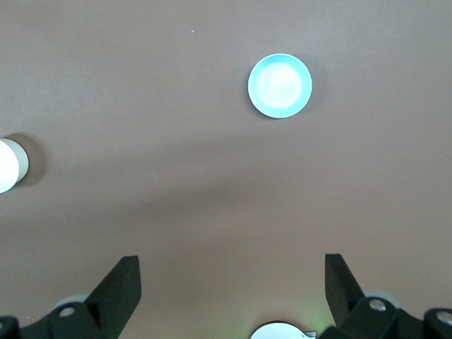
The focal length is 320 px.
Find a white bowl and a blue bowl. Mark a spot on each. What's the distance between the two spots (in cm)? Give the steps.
White bowl: at (3, 165), depth ≈ 62.7 cm
Blue bowl: at (280, 86), depth ≈ 62.5 cm
Gap across the image ≈ 57.9 cm
Depth gap = 62.7 - 62.5 = 0.2 cm
Total distance = √(gap across the image² + depth gap²) = √(57.9² + 0.2²) = 57.9 cm
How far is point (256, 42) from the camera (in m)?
0.615
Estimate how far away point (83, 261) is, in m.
0.728
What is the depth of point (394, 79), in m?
0.617
